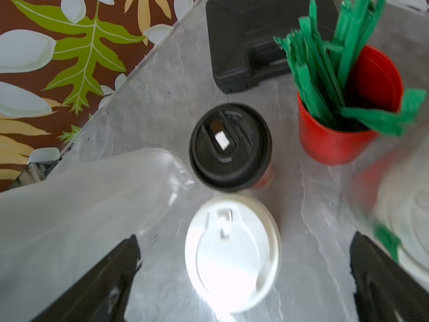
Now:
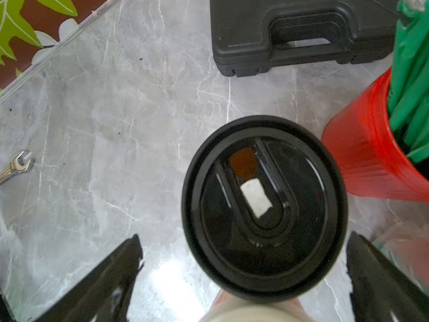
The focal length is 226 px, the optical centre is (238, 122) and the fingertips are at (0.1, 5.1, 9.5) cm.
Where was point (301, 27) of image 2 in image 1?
[272, 51]
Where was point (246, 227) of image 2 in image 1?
[217, 154]
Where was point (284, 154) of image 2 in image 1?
[235, 119]
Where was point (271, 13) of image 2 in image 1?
[249, 46]
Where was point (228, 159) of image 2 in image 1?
[209, 125]
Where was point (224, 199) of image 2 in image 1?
[207, 143]
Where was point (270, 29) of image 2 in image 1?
[250, 56]
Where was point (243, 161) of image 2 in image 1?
[216, 125]
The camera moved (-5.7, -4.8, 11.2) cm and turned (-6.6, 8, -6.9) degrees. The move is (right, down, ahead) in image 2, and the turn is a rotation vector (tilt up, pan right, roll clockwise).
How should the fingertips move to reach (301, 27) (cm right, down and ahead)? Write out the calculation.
Same point in image 1: (272, 51)
Lens distortion: small
With the camera's turn undone = (272, 51) rotated by (6.6, -8, 6.9) degrees = (251, 25)
Shift in x = 251 - 301 = -50 px
Pixels from centre = 251 - 238 = 13 px
Depth = (focal length × move right - pixels from centre × move ahead) / shift = (226 × (-5.7) - 13 × 11.2) / (-50) = (-1288.2 - 145.6) / (-50) = -1433.8 / (-50) = 28.7 cm
Right of the camera ≈ 8.0 cm
Down from the camera ≈ -11.3 cm
From the fingertips = (right, down, depth) - fingertips = (8.0, -11.3, 28.7) - (0.1, 5.1, 9.5) = (7.9, -16.4, 19.2) cm
Between the fingers? no
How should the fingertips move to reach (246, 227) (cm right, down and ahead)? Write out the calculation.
Same point in image 1: (217, 154)
Lens distortion: small
With the camera's turn undone = (217, 154) rotated by (6.6, -8, 6.9) degrees = (183, 124)
Shift in y = 124 - 227 = -103 px
Pixels from centre = 124 - 122 = 2 px
Depth = (focal length × move down - pixels from centre × move ahead) / shift = (226 × (-4.8) - 2 × 11.2) / (-103) = (-1084.8 - 22.4) / (-103) = -1107.2 / (-103) = 10.7 cm
Right of the camera ≈ 0.4 cm
Down from the camera ≈ 4.6 cm
From the fingertips = (right, down, depth) - fingertips = (0.4, 4.6, 10.7) - (0.1, 5.1, 9.5) = (0.3, -0.5, 1.2) cm
Between the fingers? maybe
